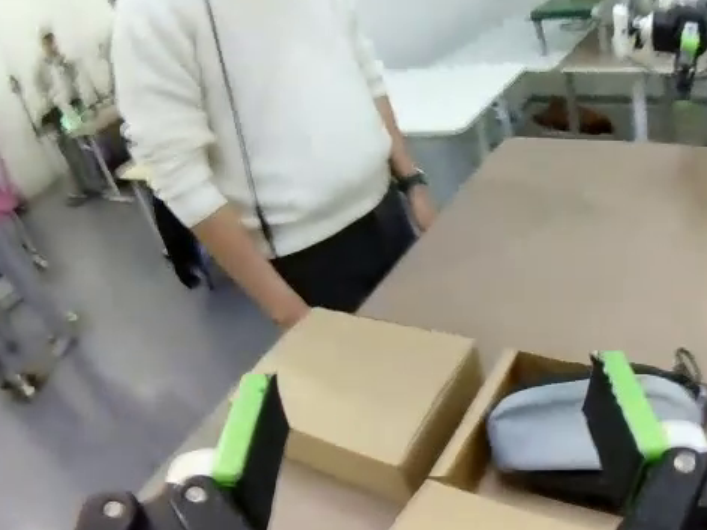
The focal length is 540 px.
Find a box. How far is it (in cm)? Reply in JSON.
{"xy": [375, 394], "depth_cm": 55.9}
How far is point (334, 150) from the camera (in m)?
0.872
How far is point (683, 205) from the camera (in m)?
0.852
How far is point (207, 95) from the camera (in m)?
0.748
